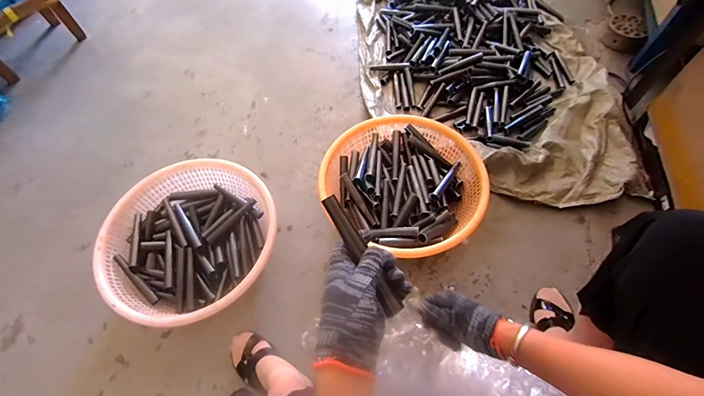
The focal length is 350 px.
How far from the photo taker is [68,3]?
4.731 feet

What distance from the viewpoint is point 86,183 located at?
105.0cm

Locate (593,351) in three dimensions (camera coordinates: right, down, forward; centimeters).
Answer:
(27.1, 17.2, 39.0)

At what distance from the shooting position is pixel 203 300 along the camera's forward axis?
0.806 metres

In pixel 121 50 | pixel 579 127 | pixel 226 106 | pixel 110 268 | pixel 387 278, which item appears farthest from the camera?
pixel 121 50

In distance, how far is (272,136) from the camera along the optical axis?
1.090m

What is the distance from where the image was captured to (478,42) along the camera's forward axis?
1.193 meters

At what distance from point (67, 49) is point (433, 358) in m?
1.645

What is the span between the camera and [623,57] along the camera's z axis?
3.829ft

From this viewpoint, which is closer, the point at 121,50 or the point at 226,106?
the point at 226,106

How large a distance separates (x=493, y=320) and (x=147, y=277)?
75.3 cm

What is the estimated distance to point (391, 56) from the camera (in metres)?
1.226

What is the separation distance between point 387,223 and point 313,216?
0.225 meters

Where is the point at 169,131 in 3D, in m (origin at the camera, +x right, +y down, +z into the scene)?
(-0.588, -0.216, 1.121)

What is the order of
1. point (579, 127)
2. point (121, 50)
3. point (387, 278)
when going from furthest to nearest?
point (121, 50), point (579, 127), point (387, 278)

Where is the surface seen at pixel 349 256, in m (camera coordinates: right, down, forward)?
(-0.002, 0.063, 0.377)

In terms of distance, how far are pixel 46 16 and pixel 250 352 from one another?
61.69 inches

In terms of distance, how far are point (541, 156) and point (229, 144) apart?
3.001 ft

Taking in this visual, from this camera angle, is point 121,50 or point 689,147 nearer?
point 689,147

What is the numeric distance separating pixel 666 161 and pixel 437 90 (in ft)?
2.037

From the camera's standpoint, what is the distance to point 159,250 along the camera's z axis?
85.0 centimetres

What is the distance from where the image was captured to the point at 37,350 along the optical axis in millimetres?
796

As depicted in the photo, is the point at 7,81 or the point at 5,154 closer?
the point at 5,154
